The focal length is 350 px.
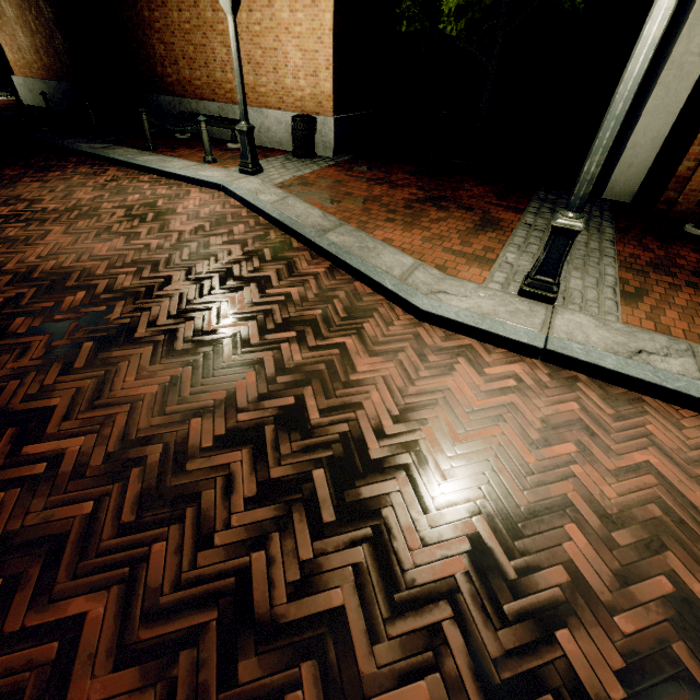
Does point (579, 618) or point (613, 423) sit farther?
point (613, 423)

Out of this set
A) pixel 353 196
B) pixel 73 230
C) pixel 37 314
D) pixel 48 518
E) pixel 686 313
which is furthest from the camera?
pixel 353 196

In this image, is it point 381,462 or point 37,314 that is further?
point 37,314

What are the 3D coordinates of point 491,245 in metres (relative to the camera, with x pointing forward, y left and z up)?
(5.04, -2.04, 1.50)

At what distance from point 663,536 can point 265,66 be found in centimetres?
1106

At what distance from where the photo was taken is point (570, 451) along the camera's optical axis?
2525 millimetres

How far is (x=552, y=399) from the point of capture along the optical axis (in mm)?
2914

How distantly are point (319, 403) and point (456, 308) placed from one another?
181cm

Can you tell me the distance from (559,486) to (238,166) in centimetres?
829

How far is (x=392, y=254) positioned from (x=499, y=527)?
345 cm

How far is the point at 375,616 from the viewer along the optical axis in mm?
1729

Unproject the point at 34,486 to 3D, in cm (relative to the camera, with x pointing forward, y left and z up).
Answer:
(216, 194, -84)

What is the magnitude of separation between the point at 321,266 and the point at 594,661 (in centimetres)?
417

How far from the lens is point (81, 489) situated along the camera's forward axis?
7.06 ft

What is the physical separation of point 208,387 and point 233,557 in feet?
4.44

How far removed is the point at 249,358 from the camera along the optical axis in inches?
124

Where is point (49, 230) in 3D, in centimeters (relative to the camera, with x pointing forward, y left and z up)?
(506, 434, 173)

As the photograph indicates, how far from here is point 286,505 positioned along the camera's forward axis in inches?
83.9

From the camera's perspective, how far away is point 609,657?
1645mm

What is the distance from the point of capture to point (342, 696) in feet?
4.95

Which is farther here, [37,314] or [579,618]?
[37,314]

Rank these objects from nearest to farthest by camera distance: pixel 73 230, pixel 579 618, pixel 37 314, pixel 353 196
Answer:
pixel 579 618, pixel 37 314, pixel 73 230, pixel 353 196

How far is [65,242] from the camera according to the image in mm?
4777
